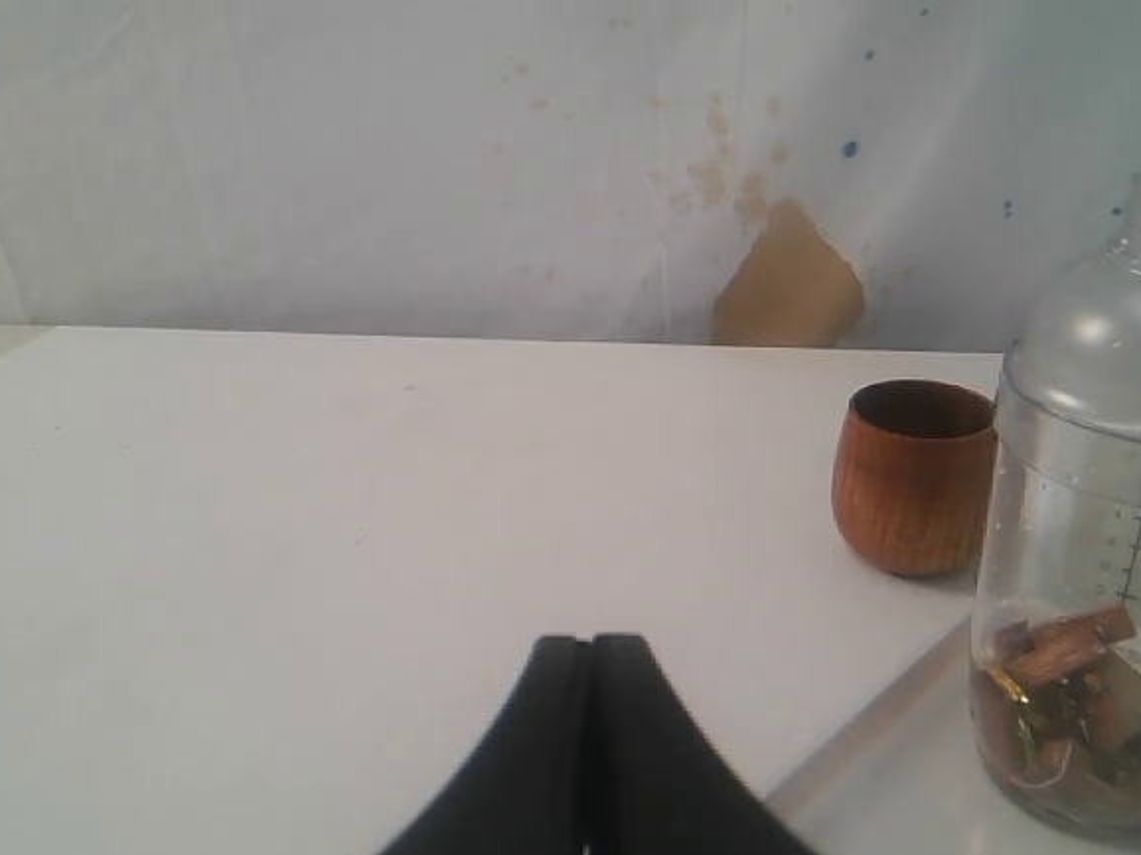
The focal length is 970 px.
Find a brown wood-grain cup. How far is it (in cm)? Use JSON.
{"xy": [916, 476], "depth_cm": 42.6}
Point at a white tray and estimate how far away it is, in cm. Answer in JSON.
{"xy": [891, 828], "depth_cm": 33.0}
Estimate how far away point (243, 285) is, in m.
0.764
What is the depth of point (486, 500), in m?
0.530
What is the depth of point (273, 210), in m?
0.731
